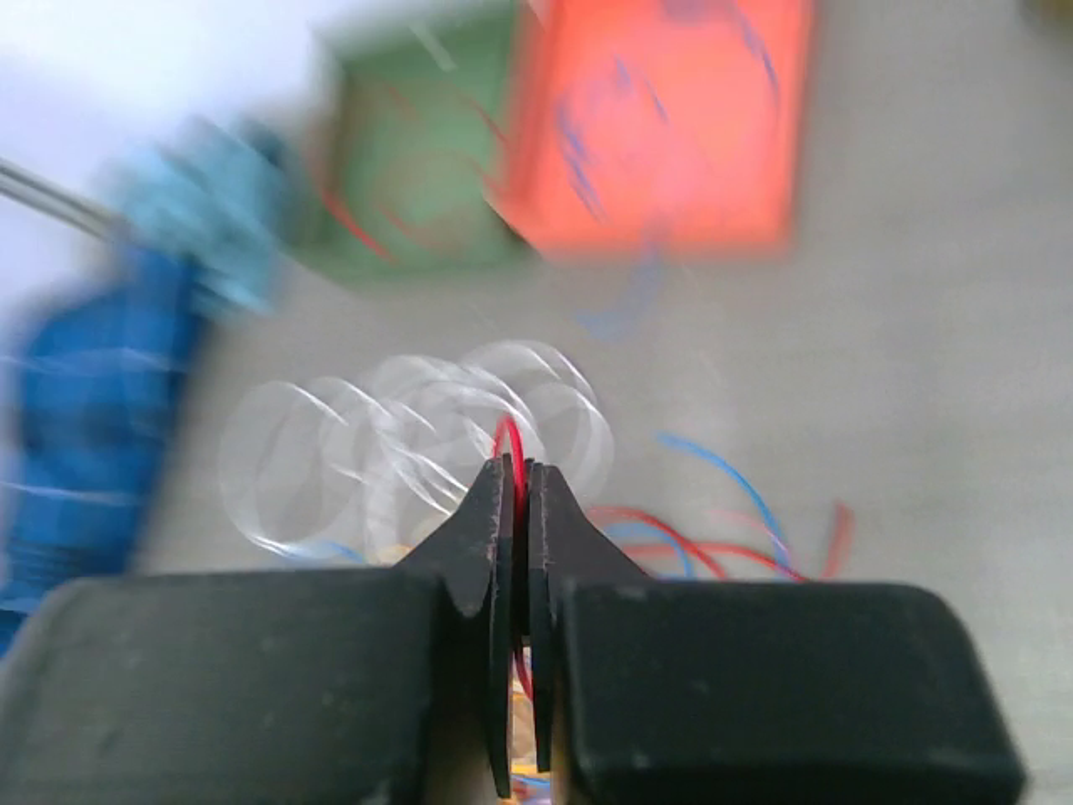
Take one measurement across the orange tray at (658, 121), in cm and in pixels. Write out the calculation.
Actual size ~ 18.6 cm
Edges: (513, 126), (798, 126)
Size in the image = 798 - 513 = 285 px
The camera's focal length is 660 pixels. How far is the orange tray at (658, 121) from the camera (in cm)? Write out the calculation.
Depth = focal length * actual size / size in the image = 660 * 18.6 / 285 = 43.1 cm
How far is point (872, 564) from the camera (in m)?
0.346
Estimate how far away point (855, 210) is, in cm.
39.0
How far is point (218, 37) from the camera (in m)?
0.558
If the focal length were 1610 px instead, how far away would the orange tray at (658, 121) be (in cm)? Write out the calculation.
Depth = focal length * actual size / size in the image = 1610 * 18.6 / 285 = 105.1 cm
